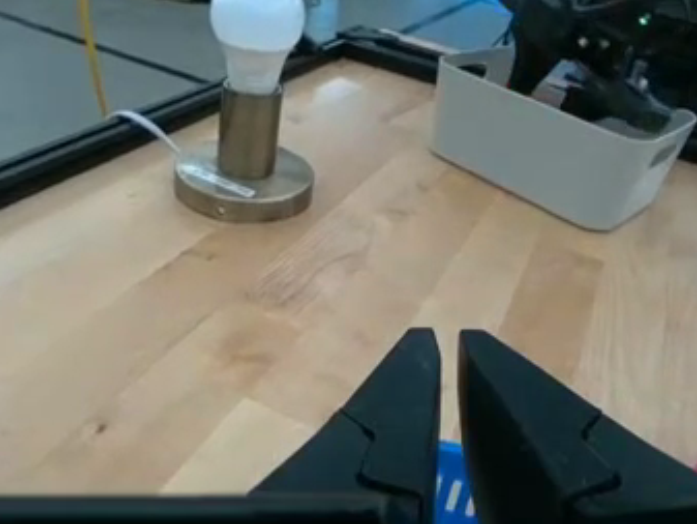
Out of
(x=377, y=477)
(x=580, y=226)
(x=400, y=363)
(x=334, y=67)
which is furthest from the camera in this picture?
(x=334, y=67)

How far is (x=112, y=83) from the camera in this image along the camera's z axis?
9.489ft

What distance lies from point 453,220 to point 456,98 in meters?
0.122

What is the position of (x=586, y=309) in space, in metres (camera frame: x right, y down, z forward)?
(0.153, 0.030, 0.423)

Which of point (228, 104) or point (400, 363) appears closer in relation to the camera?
point (400, 363)

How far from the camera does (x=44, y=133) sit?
2356mm

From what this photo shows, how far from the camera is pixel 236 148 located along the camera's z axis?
45.6 centimetres

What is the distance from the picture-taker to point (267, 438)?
11.86 inches

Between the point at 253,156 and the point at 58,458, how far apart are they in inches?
9.52

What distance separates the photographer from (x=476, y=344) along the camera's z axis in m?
0.099

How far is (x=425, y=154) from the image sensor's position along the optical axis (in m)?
0.597

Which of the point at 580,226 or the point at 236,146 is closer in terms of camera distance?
the point at 236,146

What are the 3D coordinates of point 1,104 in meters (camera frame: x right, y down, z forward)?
(-1.275, -0.580, 2.497)

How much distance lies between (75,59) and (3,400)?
3.086m

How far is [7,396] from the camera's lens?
0.300 metres

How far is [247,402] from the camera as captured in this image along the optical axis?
31.7 cm

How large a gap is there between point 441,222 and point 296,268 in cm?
12.9

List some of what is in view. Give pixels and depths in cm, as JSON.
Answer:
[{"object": "lamp", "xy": [251, 90], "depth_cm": 43.3}]
